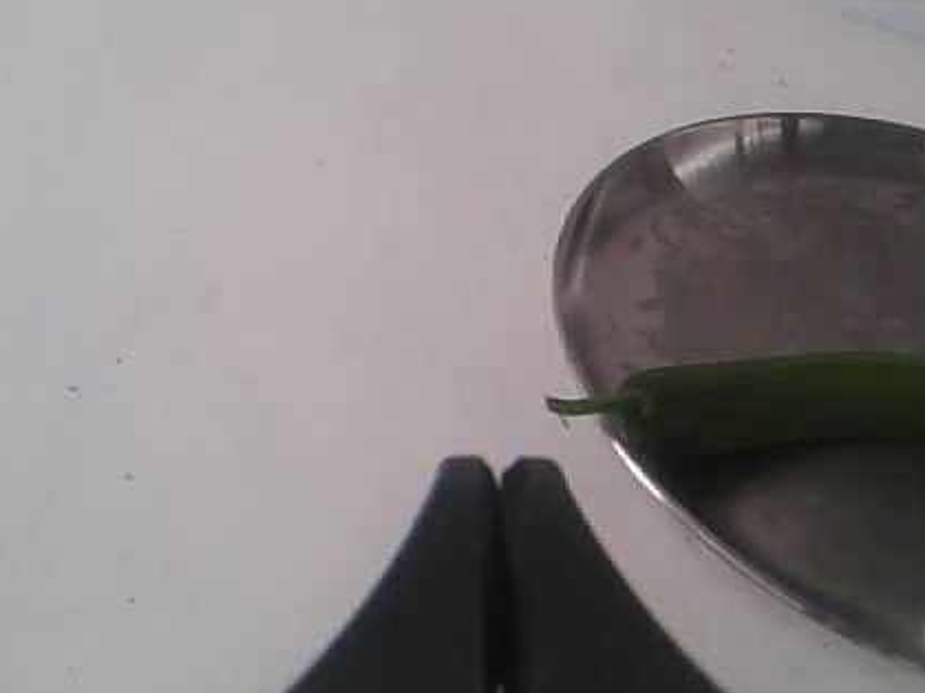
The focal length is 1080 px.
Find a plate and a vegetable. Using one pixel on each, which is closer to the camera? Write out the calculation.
Plate: pixel (820, 210), depth ≈ 41.6 cm
Vegetable: pixel (820, 398), depth ≈ 30.2 cm
Depths: 30.2 < 41.6
Closer to the camera: vegetable
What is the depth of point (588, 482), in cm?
29.0
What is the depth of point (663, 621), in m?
0.258
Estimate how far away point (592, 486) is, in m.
0.289
